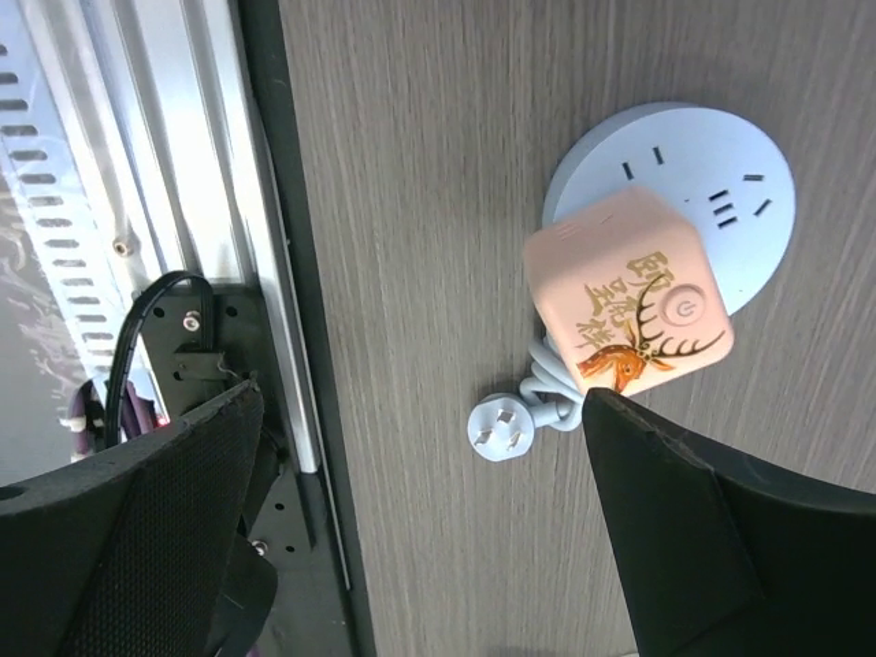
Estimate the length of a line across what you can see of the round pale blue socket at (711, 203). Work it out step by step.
Physical span ≈ 9.8 cm
Opposite edges: (578, 142), (789, 240)
Span in the image = sqrt((789 - 578)^2 + (240 - 142)^2) = 233 px
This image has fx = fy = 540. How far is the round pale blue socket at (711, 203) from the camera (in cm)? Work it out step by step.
Distance = focal length * physical span / span in the image = 540 * 9.8 / 233 = 22.7 cm
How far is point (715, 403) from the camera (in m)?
0.300
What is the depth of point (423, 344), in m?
0.296
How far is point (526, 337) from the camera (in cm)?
29.0
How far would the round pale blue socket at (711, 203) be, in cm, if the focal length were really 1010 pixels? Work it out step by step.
Distance = focal length * physical span / span in the image = 1010 * 9.8 / 233 = 42.5 cm
